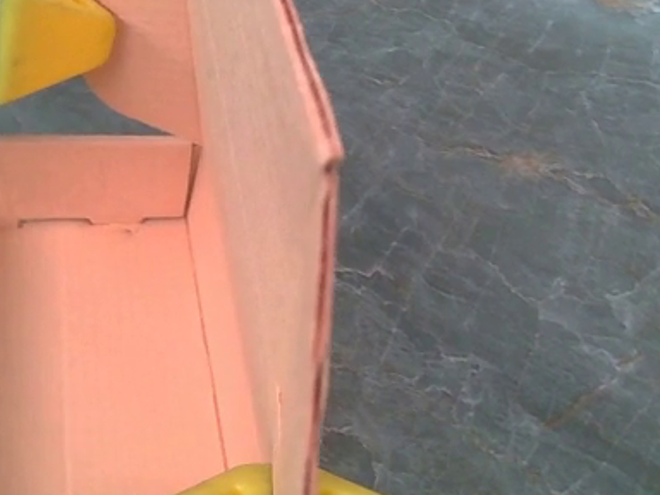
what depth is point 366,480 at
Point 366,480 is at a depth of 21.3 cm.
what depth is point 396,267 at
Point 396,267 is at a depth of 24.9 cm.
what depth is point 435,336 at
Point 435,336 is at a depth of 23.5 cm.
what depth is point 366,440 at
Point 366,440 is at a depth of 21.9 cm.
